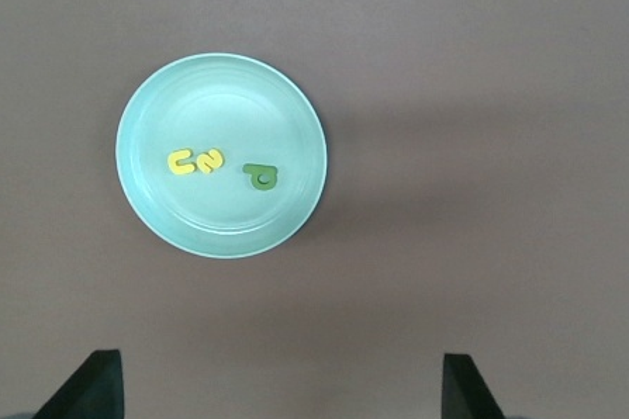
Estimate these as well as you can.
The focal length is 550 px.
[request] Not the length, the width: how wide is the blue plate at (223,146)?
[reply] ~19.8 cm
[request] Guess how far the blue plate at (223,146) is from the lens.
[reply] ~53.2 cm
